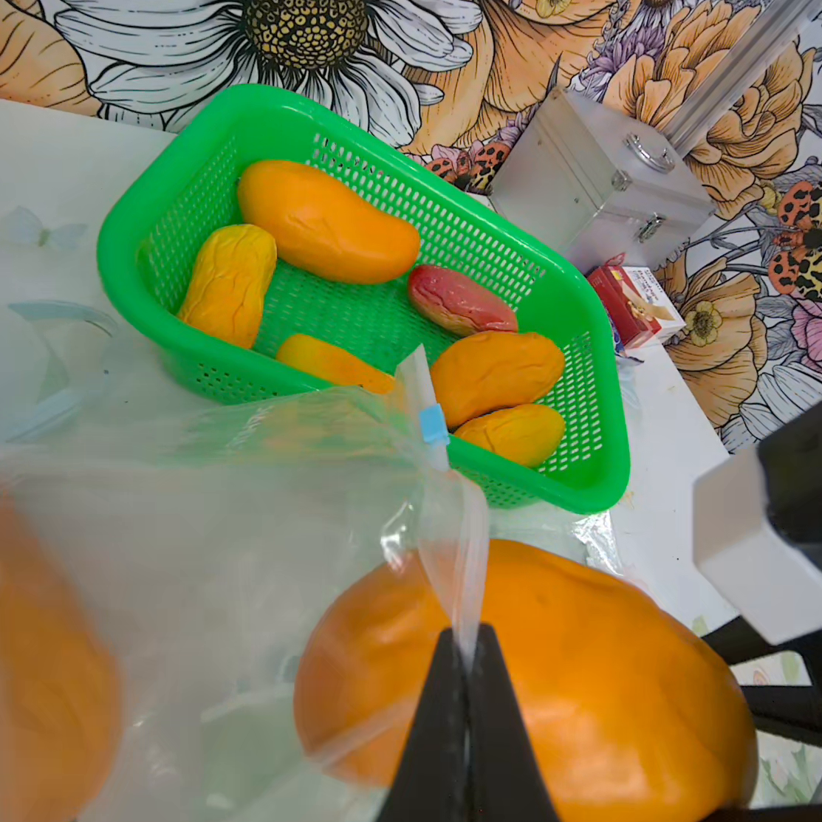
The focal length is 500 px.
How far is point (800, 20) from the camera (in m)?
0.646
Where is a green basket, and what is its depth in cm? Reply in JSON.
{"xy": [258, 123], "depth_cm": 38.5}
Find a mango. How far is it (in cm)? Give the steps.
Location: (337, 237)
Edges: (299, 267), (348, 186)
Apparent size = √((348 − 299)² + (267 − 186)²) = 95 px
Physical size ≈ 7.6 cm
Distance = focal length × physical size / apparent size = 500 × 7.6 / 95 = 40.0 cm
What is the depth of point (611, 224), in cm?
61.3
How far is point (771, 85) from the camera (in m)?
0.685
